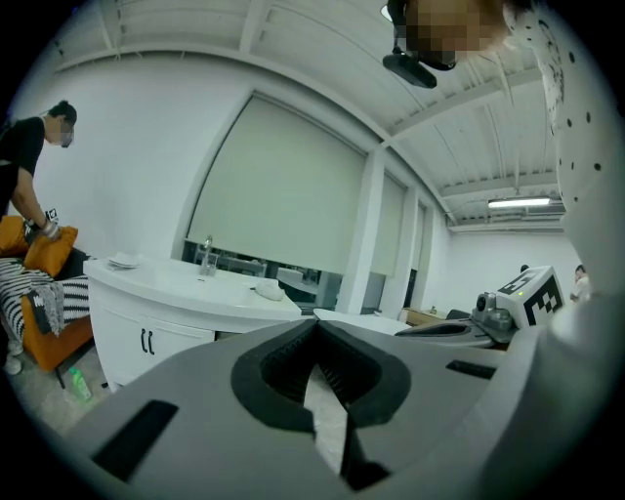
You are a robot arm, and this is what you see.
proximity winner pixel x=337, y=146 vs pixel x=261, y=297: Pixel x=261, y=297.
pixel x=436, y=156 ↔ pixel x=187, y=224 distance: 3.17 metres.
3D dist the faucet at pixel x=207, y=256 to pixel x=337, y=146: 1.72 metres.
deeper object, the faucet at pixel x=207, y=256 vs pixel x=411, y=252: Pixel x=411, y=252.
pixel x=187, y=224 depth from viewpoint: 0.92 metres.
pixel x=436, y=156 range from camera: 1.66 metres.
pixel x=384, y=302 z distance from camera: 2.12 metres.
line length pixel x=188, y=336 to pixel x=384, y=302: 2.39 metres.
